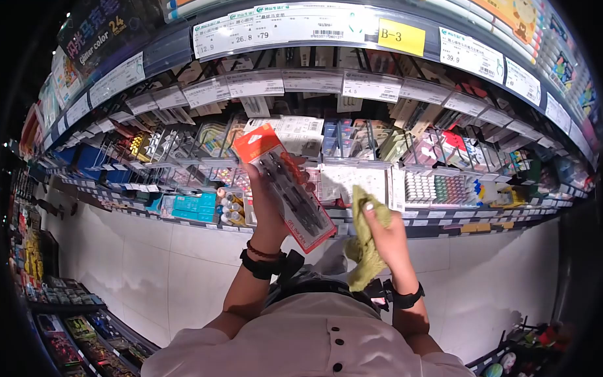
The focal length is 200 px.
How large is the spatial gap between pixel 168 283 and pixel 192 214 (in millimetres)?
741

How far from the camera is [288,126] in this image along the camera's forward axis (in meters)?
0.50

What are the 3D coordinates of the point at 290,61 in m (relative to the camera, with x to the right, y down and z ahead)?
(-0.033, -0.350, 0.474)

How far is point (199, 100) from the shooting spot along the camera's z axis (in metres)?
0.27

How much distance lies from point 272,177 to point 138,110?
0.31m

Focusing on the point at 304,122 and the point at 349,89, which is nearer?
the point at 349,89

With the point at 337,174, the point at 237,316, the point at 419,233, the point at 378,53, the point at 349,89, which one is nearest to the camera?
the point at 349,89

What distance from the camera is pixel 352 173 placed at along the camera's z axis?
73.9cm

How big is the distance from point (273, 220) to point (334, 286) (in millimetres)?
219

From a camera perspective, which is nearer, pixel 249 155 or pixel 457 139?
pixel 249 155

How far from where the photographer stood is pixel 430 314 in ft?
3.80

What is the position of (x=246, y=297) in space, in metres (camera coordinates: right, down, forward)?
(-0.100, 0.197, 0.317)

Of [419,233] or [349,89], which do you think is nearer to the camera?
[349,89]

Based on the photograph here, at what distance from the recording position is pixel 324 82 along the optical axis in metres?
0.24

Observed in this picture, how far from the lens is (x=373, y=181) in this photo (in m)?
0.71

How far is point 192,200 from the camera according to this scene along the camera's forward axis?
1.28 meters

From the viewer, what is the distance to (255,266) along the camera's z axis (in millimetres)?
305

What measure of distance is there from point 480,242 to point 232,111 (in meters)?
2.05

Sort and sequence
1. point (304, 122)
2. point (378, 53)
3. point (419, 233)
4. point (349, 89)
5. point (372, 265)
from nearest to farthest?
point (349, 89)
point (372, 265)
point (378, 53)
point (304, 122)
point (419, 233)

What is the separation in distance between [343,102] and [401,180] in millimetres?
406

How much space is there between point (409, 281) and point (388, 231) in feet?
0.31

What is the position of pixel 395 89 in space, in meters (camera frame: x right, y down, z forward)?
(0.127, -0.135, 0.227)

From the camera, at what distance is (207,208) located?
1.25 m
